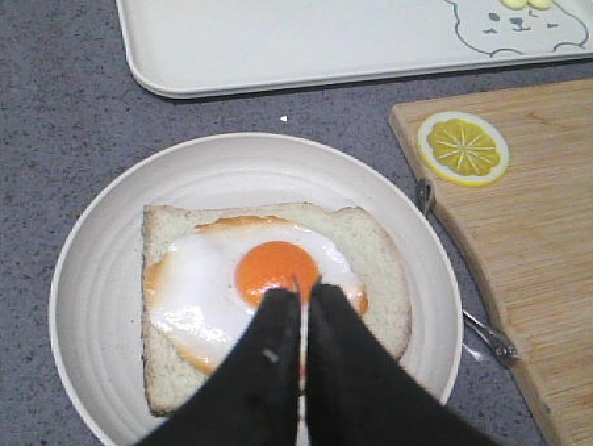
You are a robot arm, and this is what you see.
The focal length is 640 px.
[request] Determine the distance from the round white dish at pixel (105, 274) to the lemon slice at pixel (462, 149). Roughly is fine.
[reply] 22 cm
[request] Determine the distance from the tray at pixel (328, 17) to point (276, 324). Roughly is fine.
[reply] 41 cm
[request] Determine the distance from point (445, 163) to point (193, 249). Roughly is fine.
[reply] 16 cm
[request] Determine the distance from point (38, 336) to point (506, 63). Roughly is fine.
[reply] 36 cm
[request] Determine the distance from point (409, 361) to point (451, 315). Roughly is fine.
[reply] 3 cm
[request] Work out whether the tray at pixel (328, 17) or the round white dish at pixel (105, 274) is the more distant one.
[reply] the tray
